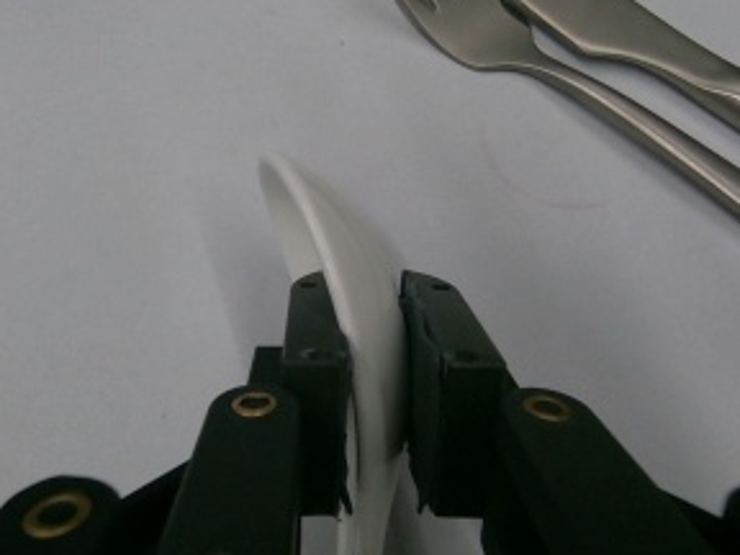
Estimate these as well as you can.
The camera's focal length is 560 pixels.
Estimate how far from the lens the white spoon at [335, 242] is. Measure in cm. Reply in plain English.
Close to 9.5 centimetres.
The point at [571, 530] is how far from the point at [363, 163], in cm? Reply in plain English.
Close to 9.7 centimetres.
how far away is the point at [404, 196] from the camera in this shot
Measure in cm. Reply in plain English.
The depth is 12.9 centimetres.
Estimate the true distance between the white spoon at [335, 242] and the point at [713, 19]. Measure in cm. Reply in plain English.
Straight line: 12.5 centimetres.
